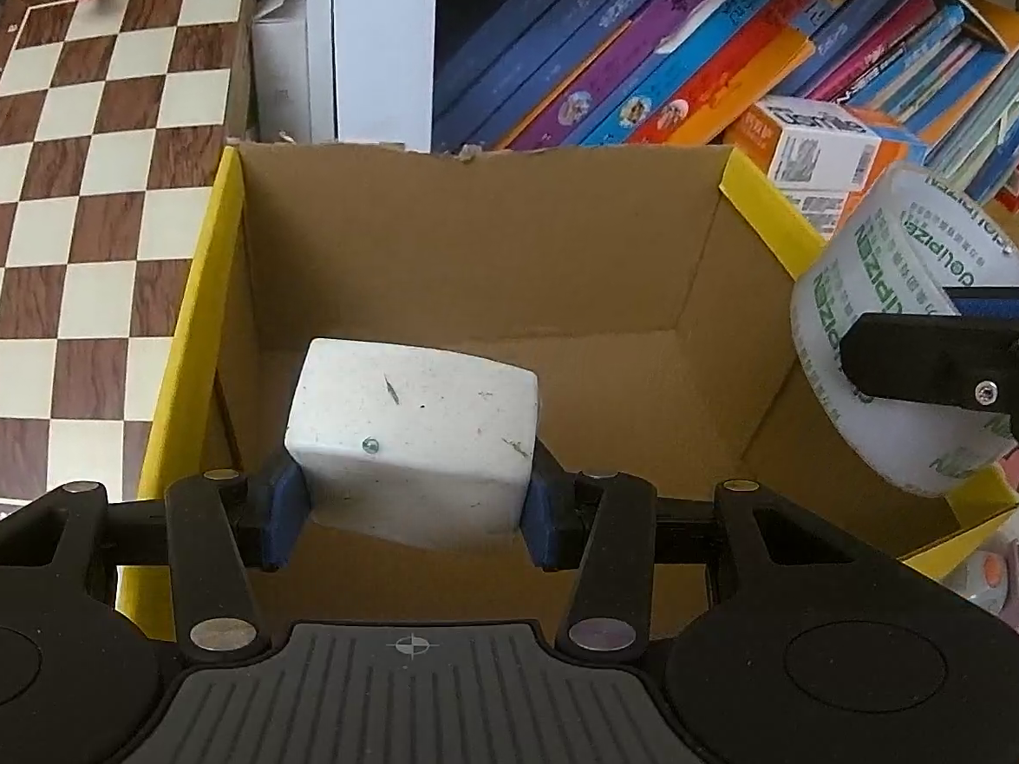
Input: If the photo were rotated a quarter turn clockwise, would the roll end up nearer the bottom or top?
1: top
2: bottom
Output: 2
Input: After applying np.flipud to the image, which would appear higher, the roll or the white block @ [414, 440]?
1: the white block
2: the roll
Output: 1
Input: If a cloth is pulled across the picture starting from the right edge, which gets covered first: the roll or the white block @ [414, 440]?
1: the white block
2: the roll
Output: 2
